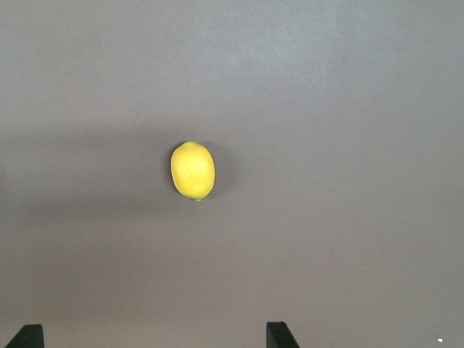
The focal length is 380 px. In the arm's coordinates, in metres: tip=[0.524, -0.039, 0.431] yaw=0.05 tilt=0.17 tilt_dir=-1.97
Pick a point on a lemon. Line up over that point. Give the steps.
Lemon: pixel (192, 168)
Where the gripper would land: (190, 160)
Error right in the image ≈ 0.003 m
Error up in the image ≈ -0.011 m
Image right, in the arm's axes = (cos(yaw), sin(yaw)) = (cos(0.05), sin(0.05)) = (0.999, 0.050)
Image up, in the arm's axes = (-sin(yaw), cos(yaw)) = (-0.050, 0.999)
Move = error right × image right + error up × image up = 0.003 × (0.999, 0.050) + (-0.011) × (-0.050, 0.999) = (0.004, -0.011) m
New position = tip + move = (0.524, -0.039) + (0.004, -0.011) = (0.528, -0.050) m
Distance to move = √(0.004² + (-0.011)²) = 0.012 m
Lined up to begin with (within 0.02 m)? 0.012 < 0.02, so yes
